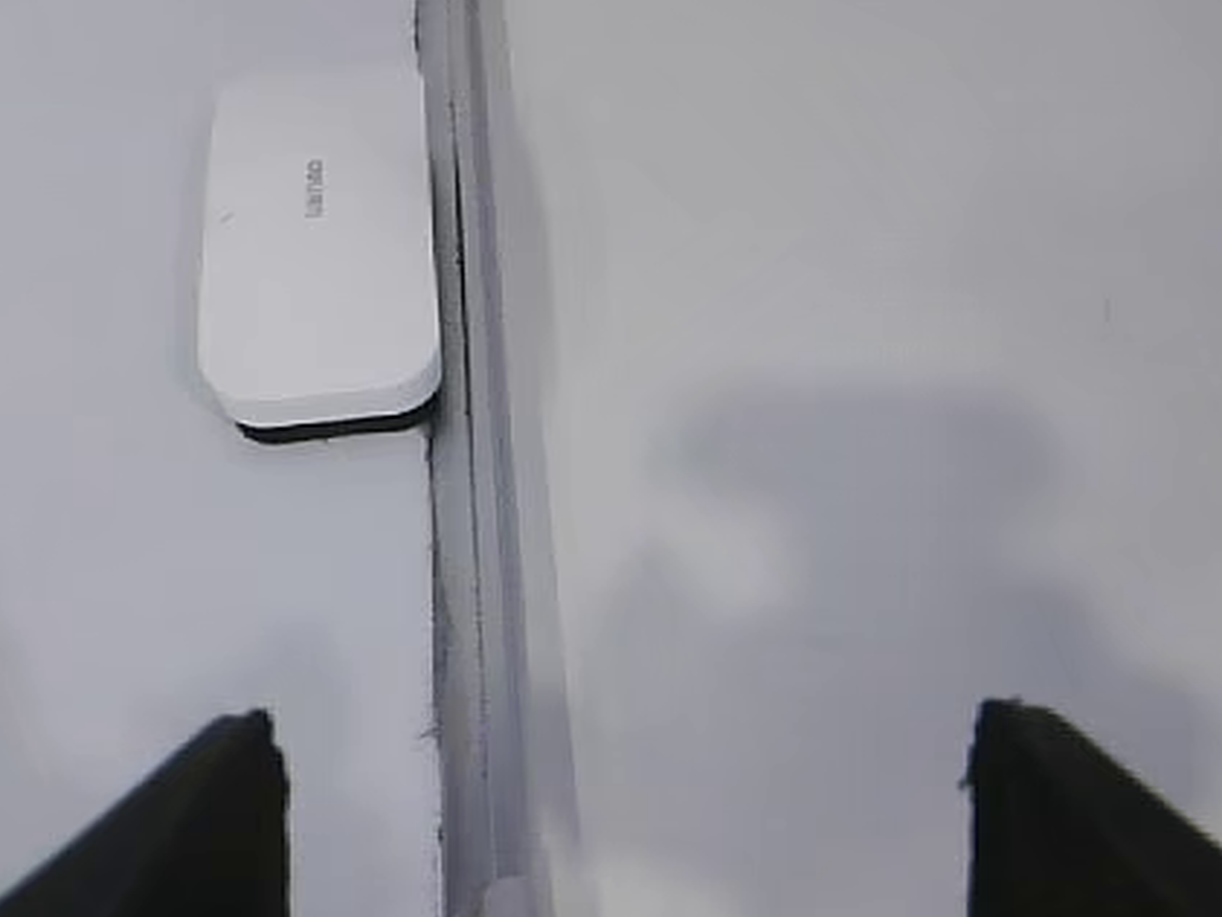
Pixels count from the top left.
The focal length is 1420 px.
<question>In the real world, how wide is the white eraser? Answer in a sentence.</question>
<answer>A grasp on the white eraser requires a jaw opening of about 6 cm.</answer>
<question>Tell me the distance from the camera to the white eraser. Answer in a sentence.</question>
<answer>The distance between the lens and the white eraser is 37 cm.</answer>
